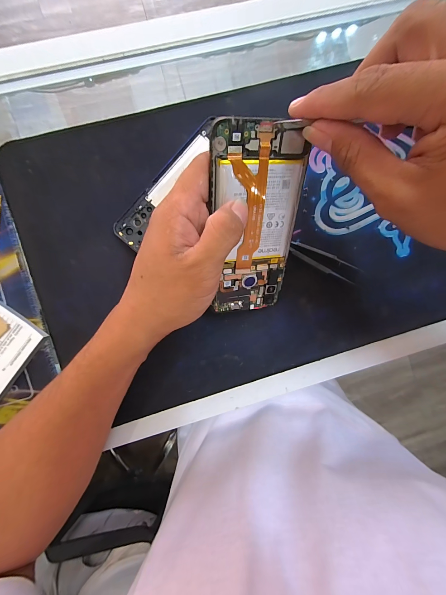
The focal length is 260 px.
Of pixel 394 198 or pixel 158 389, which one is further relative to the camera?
pixel 158 389

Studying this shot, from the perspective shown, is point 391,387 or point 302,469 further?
point 391,387

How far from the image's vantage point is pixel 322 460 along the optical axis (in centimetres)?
21.4

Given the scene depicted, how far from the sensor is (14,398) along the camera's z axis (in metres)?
0.248

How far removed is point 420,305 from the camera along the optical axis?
29.0cm

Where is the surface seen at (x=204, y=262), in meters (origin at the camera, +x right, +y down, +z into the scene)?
(-0.011, -0.022, 0.162)

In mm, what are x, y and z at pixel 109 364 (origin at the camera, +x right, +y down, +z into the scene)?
(-83, 49, 187)

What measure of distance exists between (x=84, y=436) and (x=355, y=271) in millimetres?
300

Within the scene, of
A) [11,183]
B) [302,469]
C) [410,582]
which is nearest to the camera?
[410,582]

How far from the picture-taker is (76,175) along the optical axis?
0.258m

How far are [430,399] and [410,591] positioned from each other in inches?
60.74

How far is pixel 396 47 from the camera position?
5.09 inches

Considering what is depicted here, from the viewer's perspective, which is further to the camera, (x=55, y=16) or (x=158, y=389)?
(x=55, y=16)

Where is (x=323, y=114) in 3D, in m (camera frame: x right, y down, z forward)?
(0.058, -0.104, 0.148)

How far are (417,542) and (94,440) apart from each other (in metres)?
0.235

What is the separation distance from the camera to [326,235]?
0.920ft

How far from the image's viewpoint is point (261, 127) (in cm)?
16.4

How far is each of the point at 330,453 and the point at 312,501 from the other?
0.054 meters

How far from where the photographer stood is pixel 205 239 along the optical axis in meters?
0.161

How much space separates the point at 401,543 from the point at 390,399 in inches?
60.70

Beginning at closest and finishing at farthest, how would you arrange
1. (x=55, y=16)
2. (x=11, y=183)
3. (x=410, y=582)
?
(x=410, y=582)
(x=11, y=183)
(x=55, y=16)

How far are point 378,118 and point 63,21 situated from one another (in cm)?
199.4

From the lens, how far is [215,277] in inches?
6.67
